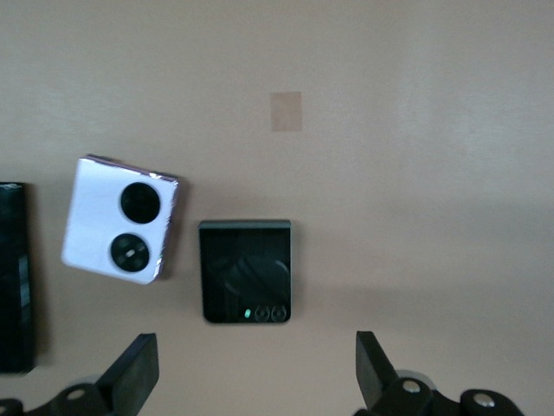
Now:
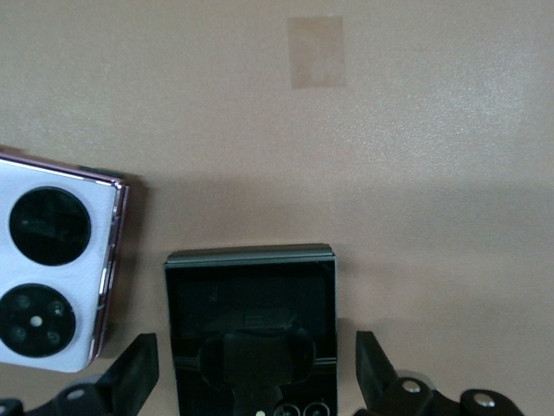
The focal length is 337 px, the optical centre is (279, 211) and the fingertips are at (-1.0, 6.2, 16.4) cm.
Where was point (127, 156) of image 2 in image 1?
[179, 166]
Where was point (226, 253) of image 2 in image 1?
[232, 222]
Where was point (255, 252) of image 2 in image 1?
[249, 222]
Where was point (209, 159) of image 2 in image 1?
[224, 169]
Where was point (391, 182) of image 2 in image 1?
[327, 185]
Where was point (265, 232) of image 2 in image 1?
[254, 211]
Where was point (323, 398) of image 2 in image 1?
[283, 304]
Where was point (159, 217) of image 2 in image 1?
[196, 200]
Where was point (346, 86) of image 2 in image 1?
[302, 131]
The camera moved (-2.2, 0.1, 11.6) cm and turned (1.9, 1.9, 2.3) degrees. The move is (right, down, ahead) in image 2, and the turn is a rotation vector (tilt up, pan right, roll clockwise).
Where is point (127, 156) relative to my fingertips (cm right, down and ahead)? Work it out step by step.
Match in image 1: (179, 166)
Lens distortion: small
With the camera's turn undone = (179, 166) rotated by (-1.9, -1.9, -2.3) degrees = (166, 181)
Parallax in x = 166 - 127 = 39 px
Pixels from centre = 166 - 279 = -113 px
Depth = (focal length × move right - pixels from centre × move ahead) / parallax = (337 × (-2.2) - (-113) × 11.6) / 39 = (-741.4 - (-1310.8)) / 39 = 569.4 / 39 = 14.6 cm
Right of the camera = (x - centre x) × depth / focal length = (127 - 279) × 14.6 / 337 = -6.6 cm
Down from the camera = (y - centre y) × depth / focal length = (156 - 211) × 14.6 / 337 = -2.4 cm
From the fingertips = (right, down, depth) - fingertips = (-6.6, -2.4, 14.6) - (-1.0, 6.2, 16.4) = (-5.6, -8.6, -1.8) cm
If I closed now, would that point be between the fingertips? no
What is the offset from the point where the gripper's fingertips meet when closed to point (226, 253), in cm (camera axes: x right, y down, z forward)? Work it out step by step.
Match in image 1: (232, 222)
Lens distortion: small
With the camera's turn undone = (232, 222) rotated by (-1.9, -1.9, -2.3) degrees = (221, 235)
Parallax in y = 235 - 253 = -18 px
Pixels from centre = 235 - 211 = 24 px
Depth = (focal length × move down - pixels from centre × move ahead) / parallax = (337 × 0.1 - 24 × 11.6) / (-18) = (33.7 - 278.4) / (-18) = -244.7 / (-18) = 13.6 cm
Right of the camera = (x - centre x) × depth / focal length = (226 - 279) × 13.6 / 337 = -2.1 cm
Down from the camera = (y - centre y) × depth / focal length = (253 - 211) × 13.6 / 337 = 1.7 cm
From the fingertips = (right, down, depth) - fingertips = (-2.1, 1.7, 13.6) - (-1.0, 6.2, 16.4) = (-1.1, -4.5, -2.8) cm
If I closed now, would that point be between the fingertips? no
